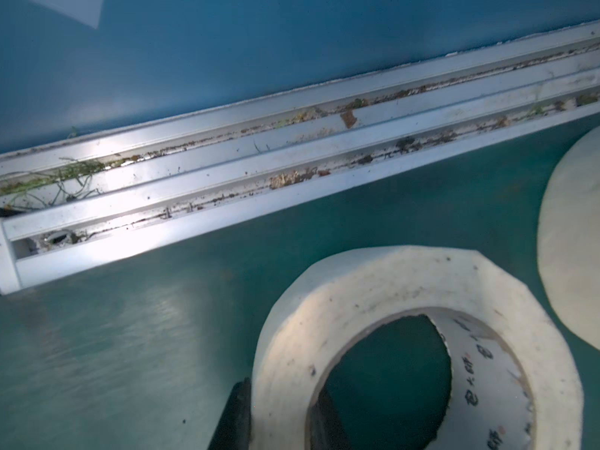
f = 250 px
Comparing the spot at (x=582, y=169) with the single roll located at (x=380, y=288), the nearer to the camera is the single roll located at (x=380, y=288).
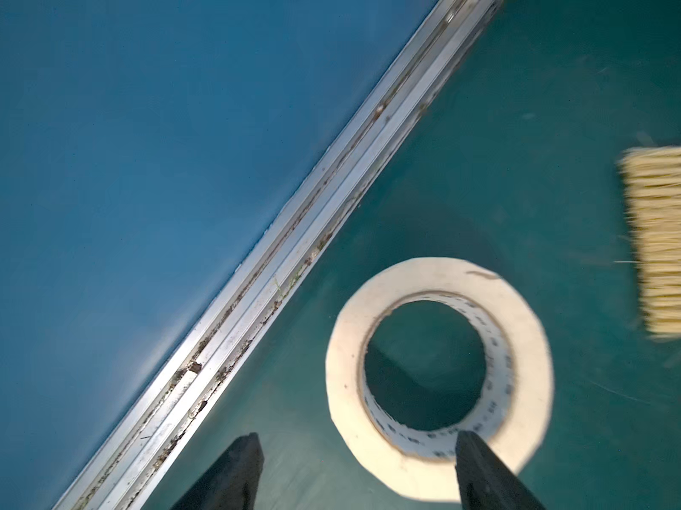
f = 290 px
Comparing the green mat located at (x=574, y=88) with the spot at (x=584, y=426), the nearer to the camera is the spot at (x=584, y=426).
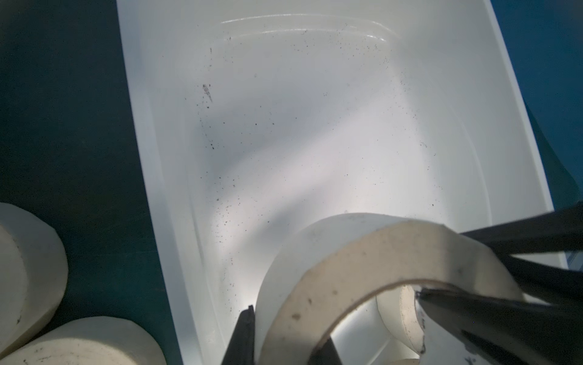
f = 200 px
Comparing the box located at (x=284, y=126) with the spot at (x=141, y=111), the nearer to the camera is the spot at (x=141, y=111).
